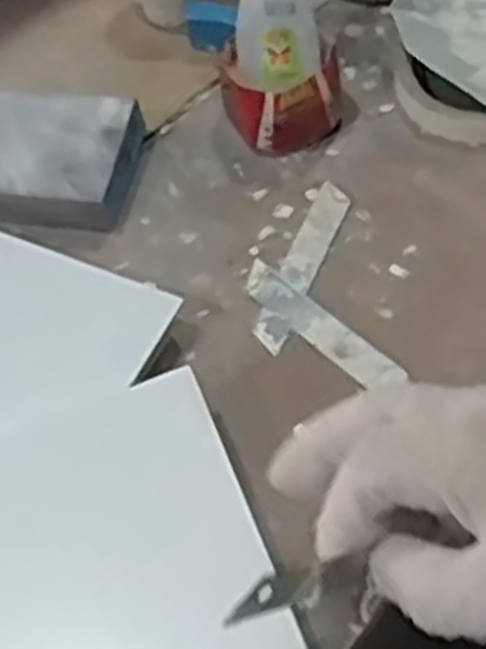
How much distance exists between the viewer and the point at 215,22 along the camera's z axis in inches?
21.71

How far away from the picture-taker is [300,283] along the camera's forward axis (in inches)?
18.54

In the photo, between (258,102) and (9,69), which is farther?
(9,69)

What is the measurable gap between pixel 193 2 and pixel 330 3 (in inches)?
3.42

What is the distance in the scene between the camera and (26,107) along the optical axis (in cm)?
51.8

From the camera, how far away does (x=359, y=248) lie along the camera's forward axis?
48.1 centimetres

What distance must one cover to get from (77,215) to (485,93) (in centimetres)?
22.2

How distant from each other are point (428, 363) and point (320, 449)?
11.1 cm

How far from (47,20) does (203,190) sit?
175 mm

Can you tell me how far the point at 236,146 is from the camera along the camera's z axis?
0.53 meters

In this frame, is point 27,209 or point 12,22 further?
point 12,22

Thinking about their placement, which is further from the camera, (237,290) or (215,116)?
(215,116)

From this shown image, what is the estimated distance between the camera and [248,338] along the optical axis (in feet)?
1.50

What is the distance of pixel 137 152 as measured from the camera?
1.701ft

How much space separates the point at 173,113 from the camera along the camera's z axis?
545 millimetres

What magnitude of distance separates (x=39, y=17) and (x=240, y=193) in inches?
7.75

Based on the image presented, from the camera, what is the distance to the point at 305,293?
1.534ft

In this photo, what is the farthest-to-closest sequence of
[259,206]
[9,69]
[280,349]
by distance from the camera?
[9,69] → [259,206] → [280,349]

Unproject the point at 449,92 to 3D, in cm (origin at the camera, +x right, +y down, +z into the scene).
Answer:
(11.2, -12.6, 51.3)

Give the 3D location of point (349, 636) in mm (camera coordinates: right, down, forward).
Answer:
(41, 119, 382)

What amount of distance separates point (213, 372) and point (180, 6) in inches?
9.35

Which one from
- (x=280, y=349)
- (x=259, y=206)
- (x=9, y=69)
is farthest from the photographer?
(x=9, y=69)

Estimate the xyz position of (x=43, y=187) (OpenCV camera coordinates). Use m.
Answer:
(-0.100, -0.069, 0.490)
